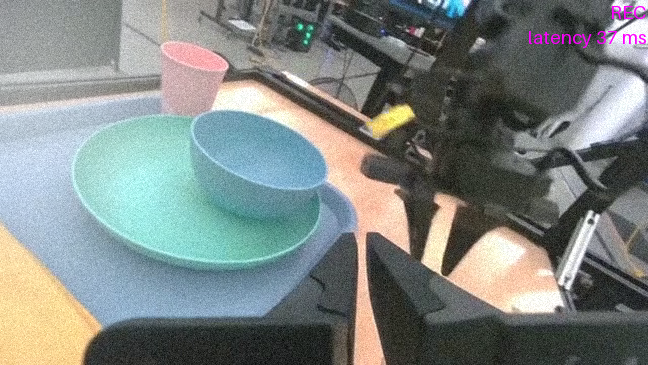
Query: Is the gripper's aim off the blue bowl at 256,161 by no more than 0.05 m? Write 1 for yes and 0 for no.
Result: 0
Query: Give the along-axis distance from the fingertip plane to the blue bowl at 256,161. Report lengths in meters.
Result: 0.293 m
